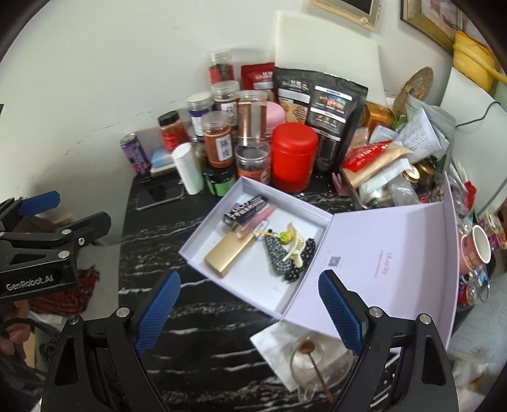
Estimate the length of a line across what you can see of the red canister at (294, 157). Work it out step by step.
Real span ~ 9.4 cm
Opposite edges: (271, 154), (314, 161)
Span in the image = sqrt((314 - 271)**2 + (161 - 154)**2) = 44 px
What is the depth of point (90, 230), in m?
0.101
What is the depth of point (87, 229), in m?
0.100
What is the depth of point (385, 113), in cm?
43.4
